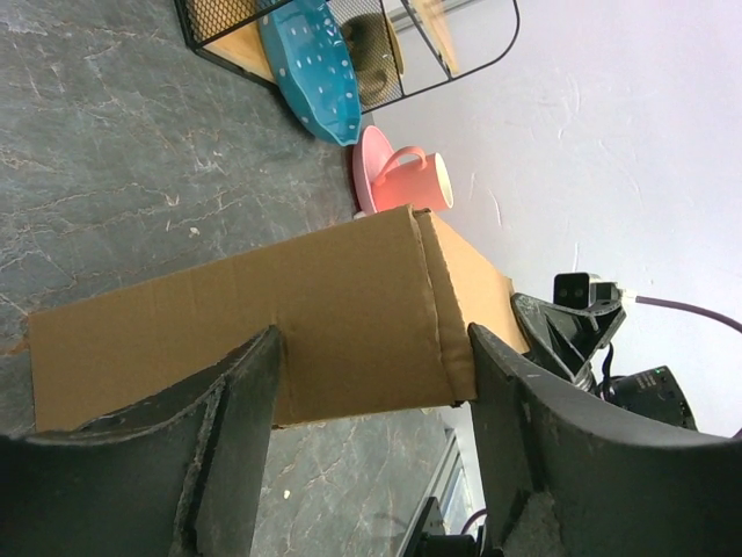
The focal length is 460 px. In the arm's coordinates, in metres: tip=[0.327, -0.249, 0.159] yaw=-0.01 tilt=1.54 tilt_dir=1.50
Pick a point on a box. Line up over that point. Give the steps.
Box: at (372, 298)
Spot straight below the gripper: (61, 405)
Error right in the image ≈ -0.013 m, after correcting for the viewing angle (in raw pixels, the point is right of the landing spot)
Error up in the image ≈ 0.005 m
Image right, in the arm's axes = (cos(yaw), sin(yaw)) = (cos(-0.01), sin(-0.01)) = (1.000, -0.010)
Image up, in the arm's axes = (-sin(yaw), cos(yaw)) = (0.010, 1.000)
Move = error right * image right + error up * image up = -0.013 * (1.000, -0.010) + 0.005 * (0.010, 1.000) = (-0.013, 0.005) m
Target = tip + move = (0.327, -0.249) + (-0.013, 0.005) = (0.314, -0.244) m
Distance to move = sqrt((-0.013)^2 + 0.005^2) = 0.014 m
Lined up before the move (within 0.02 m)? 0.014 < 0.02, so yes
